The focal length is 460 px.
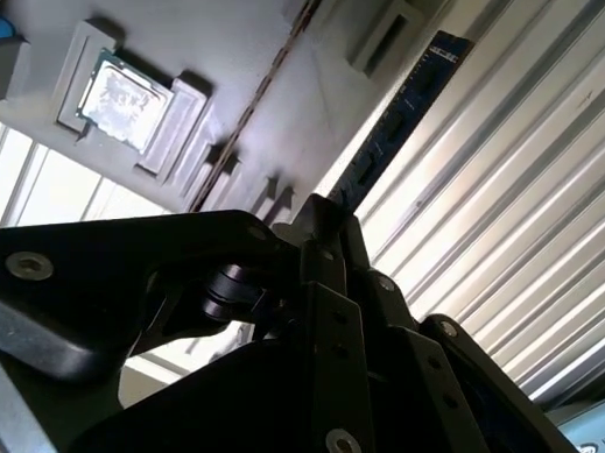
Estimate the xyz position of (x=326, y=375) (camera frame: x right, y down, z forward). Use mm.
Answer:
(4, 24, 73)

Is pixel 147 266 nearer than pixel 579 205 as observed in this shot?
Yes

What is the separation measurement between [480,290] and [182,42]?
23.1 cm

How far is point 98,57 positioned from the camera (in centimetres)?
21.9

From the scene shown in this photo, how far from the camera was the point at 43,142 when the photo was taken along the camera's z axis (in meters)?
0.247

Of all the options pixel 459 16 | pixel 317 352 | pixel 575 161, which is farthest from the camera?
pixel 575 161

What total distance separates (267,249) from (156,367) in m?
0.261

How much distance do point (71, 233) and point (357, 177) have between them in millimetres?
88

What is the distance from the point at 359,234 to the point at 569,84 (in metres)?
0.172

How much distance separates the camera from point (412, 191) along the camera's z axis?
267mm

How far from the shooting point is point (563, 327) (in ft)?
1.025

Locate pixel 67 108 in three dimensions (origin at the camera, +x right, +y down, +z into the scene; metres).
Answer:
(-0.116, -0.058, 0.230)

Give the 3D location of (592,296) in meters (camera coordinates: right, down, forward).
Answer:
(0.194, 0.047, 0.301)

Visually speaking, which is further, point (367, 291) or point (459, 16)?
point (459, 16)

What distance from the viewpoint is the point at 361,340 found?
0.289ft

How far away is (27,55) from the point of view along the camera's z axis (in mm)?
227

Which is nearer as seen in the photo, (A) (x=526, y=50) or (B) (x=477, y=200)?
(A) (x=526, y=50)

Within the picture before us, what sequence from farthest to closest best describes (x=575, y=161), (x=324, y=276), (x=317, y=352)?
(x=575, y=161) > (x=324, y=276) > (x=317, y=352)

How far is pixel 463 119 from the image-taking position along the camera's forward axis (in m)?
0.248

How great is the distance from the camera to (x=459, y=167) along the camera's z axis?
26.1cm

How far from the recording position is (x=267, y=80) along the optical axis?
0.764 ft

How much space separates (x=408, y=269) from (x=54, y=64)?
22.6 cm

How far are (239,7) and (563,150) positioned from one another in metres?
0.189
